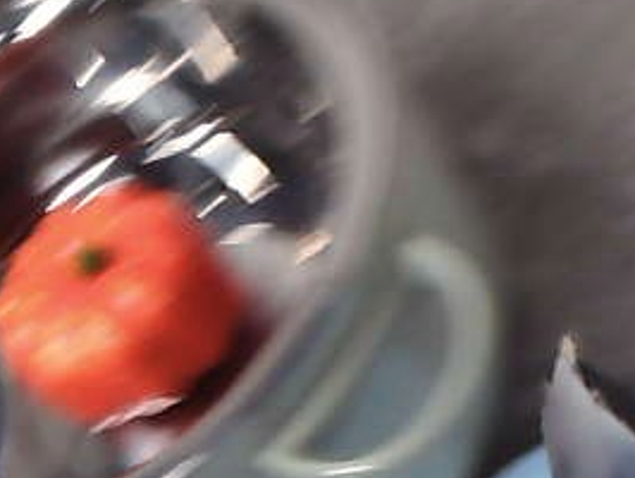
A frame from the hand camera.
relative depth the spot at (514, 316) wrt the orange-red pumpkin near (120, 297) (cm) = 5.9
distance camera to the spot at (528, 80) (cm) = 45.7
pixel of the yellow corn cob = no yellow corn cob visible
lens-to-spot at (247, 163) distance (cm) = 41.8
